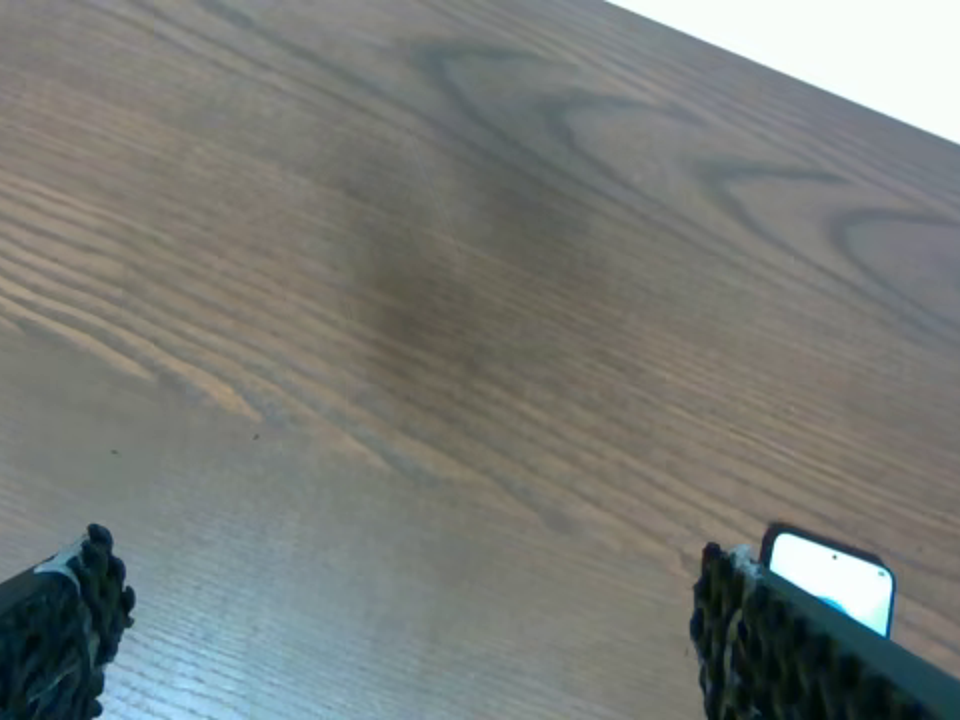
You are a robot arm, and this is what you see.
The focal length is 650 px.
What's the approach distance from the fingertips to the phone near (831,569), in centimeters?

About 19.9 centimeters

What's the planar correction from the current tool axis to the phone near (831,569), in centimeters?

23.0 centimeters to the right; 18.8 centimeters down

